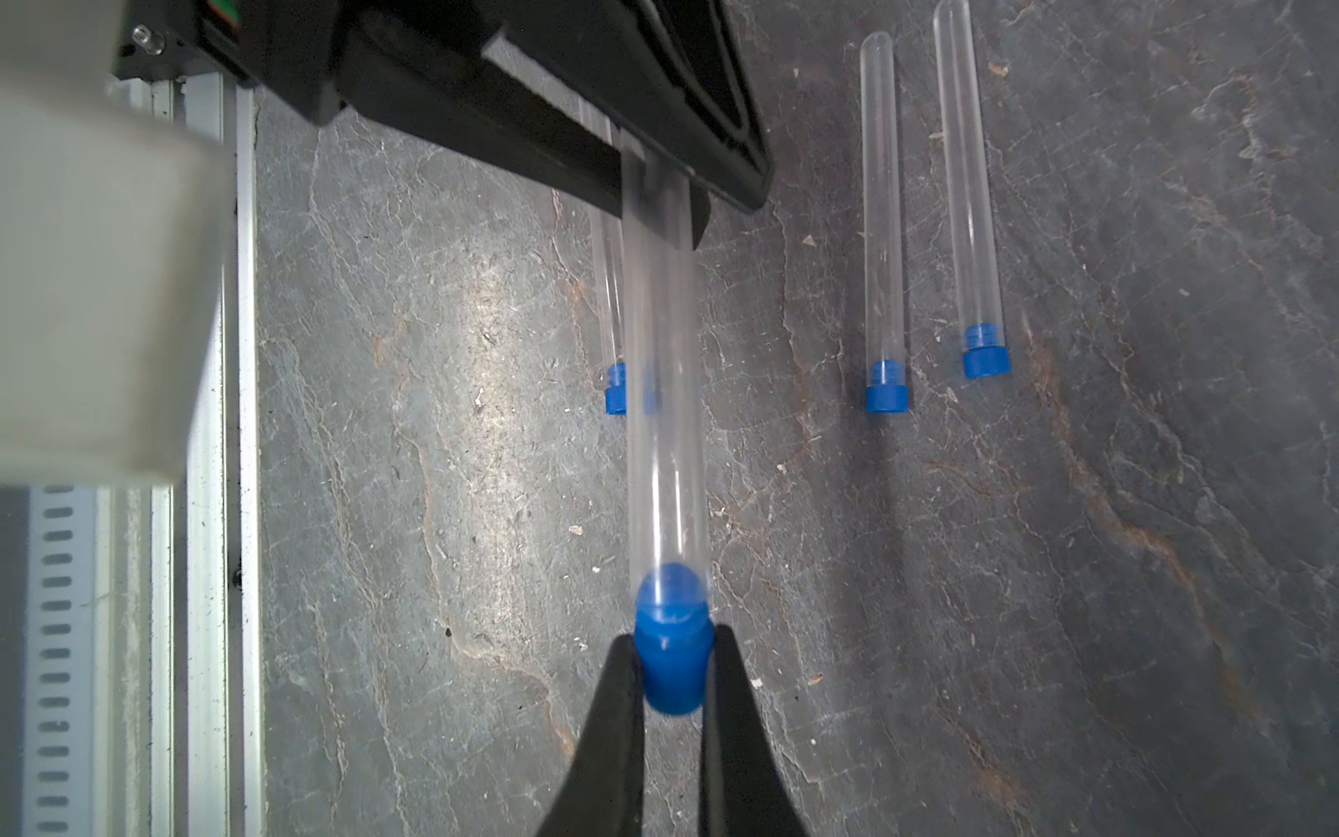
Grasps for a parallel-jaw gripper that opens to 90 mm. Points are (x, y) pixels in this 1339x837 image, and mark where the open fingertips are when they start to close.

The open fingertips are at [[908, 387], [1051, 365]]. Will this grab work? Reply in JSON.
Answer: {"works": false, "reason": "off_balance"}

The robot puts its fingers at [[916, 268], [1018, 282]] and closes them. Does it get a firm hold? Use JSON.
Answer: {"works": true}

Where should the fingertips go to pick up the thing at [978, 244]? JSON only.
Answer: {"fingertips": [[922, 238], [1006, 235]]}

